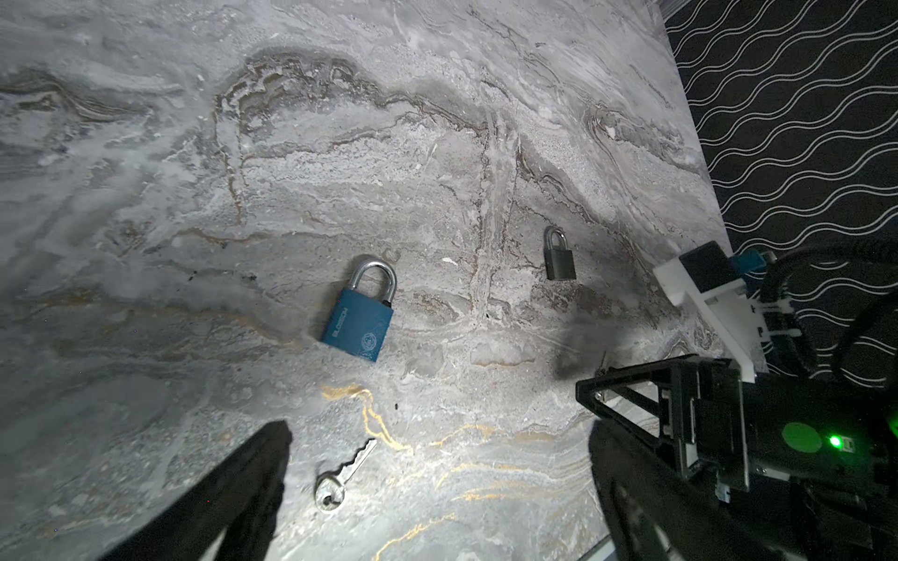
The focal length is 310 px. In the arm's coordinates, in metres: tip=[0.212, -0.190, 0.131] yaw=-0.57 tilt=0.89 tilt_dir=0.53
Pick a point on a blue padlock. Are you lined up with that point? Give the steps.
Blue padlock: pixel (356, 316)
Where the gripper would land if it went straight down: (342, 404)
Gap right in the image ~ 0.001 m
Gap up in the image ~ 0.049 m
Image right, in the arm's axes = (cos(yaw), sin(yaw)) = (cos(-0.57), sin(-0.57)) = (0.842, -0.540)
Image up, in the arm's axes = (-sin(yaw), cos(yaw)) = (0.540, 0.842)
Move = gap right * image right + gap up * image up = 0.001 * (0.842, -0.540) + 0.049 * (0.540, 0.842) = (0.027, 0.041) m
New position = tip + move = (0.212, -0.190) + (0.027, 0.041) = (0.239, -0.149) m
Distance to move = sqrt(0.027**2 + 0.041**2) = 0.049 m
Lined up (within 0.02 m)? 0.049 >= 0.02, so no
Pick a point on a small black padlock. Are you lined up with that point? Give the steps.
Small black padlock: pixel (560, 255)
Where the gripper would land if it went straight down: (342, 404)
Gap right in the image ~ 0.197 m
Gap up in the image ~ 0.118 m
Image right, in the arm's axes = (cos(yaw), sin(yaw)) = (cos(-0.57), sin(-0.57)) = (0.842, -0.540)
Image up, in the arm's axes = (-sin(yaw), cos(yaw)) = (0.540, 0.842)
Move = gap right * image right + gap up * image up = 0.197 * (0.842, -0.540) + 0.118 * (0.540, 0.842) = (0.230, -0.007) m
New position = tip + move = (0.212, -0.190) + (0.230, -0.007) = (0.442, -0.197) m
Distance to move = sqrt(0.230**2 + (-0.007)**2) = 0.230 m
Lined up (within 0.02 m)? 0.230 >= 0.02, so no
